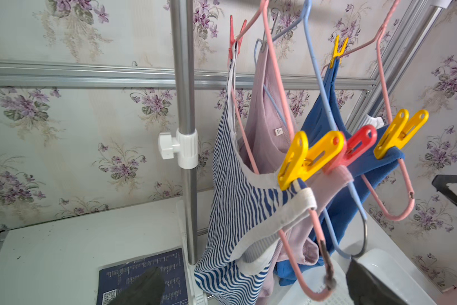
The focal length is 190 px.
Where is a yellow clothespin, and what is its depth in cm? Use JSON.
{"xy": [401, 130], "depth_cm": 19.0}
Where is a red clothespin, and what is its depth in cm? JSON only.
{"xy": [362, 141], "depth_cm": 16.1}
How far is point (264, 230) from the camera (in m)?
0.168
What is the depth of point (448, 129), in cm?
59.0
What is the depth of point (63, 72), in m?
0.346
